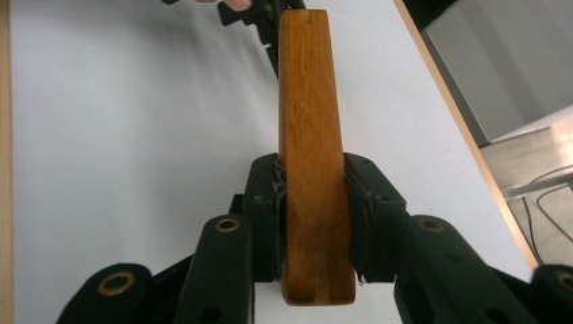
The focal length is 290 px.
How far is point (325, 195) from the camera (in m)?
0.095
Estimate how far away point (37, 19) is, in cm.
23.4
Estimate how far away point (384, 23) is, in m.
0.453
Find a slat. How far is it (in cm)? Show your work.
Location: (307, 122)
Edges: (280, 158), (343, 157)
Size in the image = sqrt((343 - 280)^2 + (158 - 157)^2) = 63 px
True size: about 2.2 cm
Depth = focal length * true size / size in the image = 290 * 2.2 / 63 = 10.1 cm
